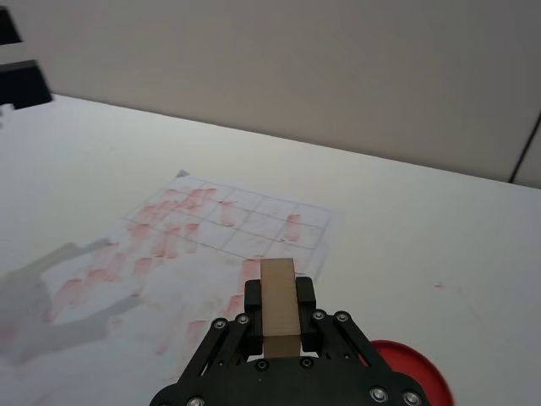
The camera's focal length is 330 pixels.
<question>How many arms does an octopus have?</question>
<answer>An octopus has eight arms.</answer>
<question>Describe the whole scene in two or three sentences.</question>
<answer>A black gripper at the bottom of the view is holding a tan rectangular block over a white table. On the table lies a white sheet with a grid and many pale red smudges, and a round red object is partly hidden behind the gripper. A plain pale wall or panel stands behind the table, and a shadow falls across the left side.</answer>
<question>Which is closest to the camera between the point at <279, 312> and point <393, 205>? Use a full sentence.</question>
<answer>Of the point at <279, 312> and point <393, 205>, the lower depth value goes to the point at <279, 312>.</answer>
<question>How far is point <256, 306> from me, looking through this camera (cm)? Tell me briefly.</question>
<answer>Point <256, 306> sits 15.6 cm from the camera.</answer>
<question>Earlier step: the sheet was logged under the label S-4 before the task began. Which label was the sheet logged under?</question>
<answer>The sheet was logged under the label S-4.</answer>
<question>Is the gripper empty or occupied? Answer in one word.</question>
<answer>Occupied</answer>
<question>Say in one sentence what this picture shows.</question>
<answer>A black gripper holds a light brown block above a white table, with a red-smudged sheet of paper with a grid and a round red object nearby.</answer>
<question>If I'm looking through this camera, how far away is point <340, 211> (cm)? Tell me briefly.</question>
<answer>Point <340, 211> appears at a camera distance of 35.5 cm.</answer>
